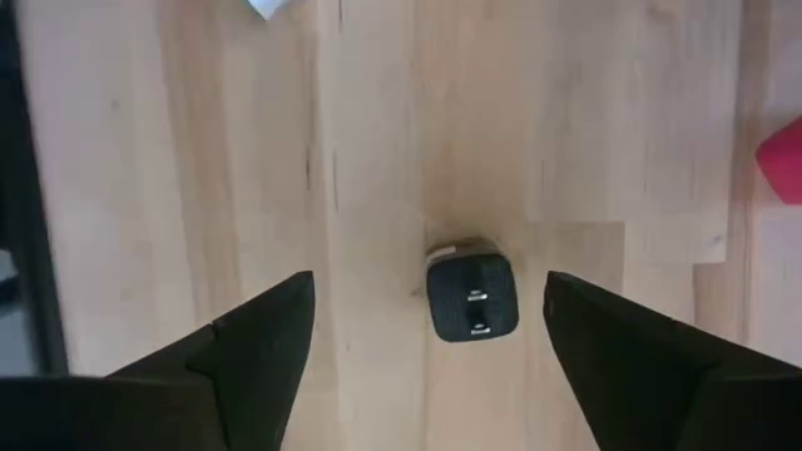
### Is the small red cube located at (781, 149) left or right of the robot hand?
Should be right.

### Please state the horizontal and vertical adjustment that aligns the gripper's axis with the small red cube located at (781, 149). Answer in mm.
Move the gripper 143 mm to the right and 28 mm up.

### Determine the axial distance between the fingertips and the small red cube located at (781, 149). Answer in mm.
Still 67 mm.

